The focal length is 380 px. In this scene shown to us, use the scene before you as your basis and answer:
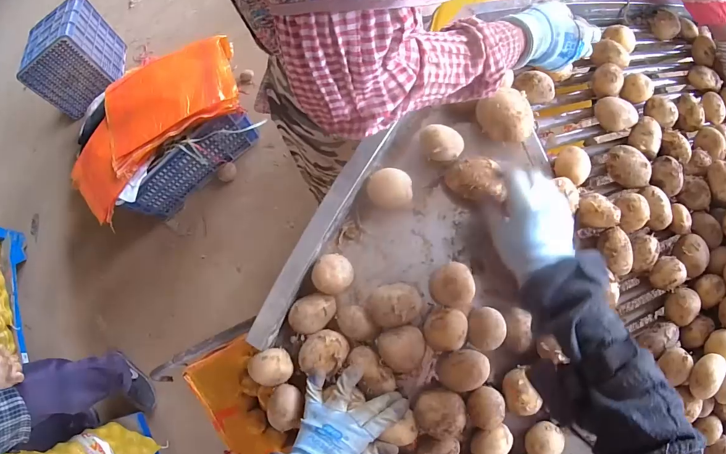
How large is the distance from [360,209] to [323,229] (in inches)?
2.65

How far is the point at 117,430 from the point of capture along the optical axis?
102.3 cm

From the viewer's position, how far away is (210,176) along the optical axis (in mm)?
1344

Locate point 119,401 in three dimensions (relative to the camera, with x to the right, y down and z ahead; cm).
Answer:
(-94.0, 60.2, 109.0)

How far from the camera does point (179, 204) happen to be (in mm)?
1317

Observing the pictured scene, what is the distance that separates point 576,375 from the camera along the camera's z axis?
0.286m

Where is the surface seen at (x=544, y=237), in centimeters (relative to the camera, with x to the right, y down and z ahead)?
(17.5, 0.7, 33.7)

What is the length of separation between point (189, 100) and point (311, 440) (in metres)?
1.025

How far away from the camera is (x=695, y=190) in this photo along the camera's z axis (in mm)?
402

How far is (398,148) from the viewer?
514 mm

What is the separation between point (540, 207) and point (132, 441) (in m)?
1.415

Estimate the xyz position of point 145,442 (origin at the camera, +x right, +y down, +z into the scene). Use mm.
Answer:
(-820, 728, 1033)

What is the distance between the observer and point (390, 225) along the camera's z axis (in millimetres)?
494

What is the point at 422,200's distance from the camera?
49.8 cm

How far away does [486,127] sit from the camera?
0.461 metres

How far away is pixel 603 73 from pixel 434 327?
1.465ft

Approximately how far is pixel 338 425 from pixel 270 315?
0.499 ft

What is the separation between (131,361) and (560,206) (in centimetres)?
150.4
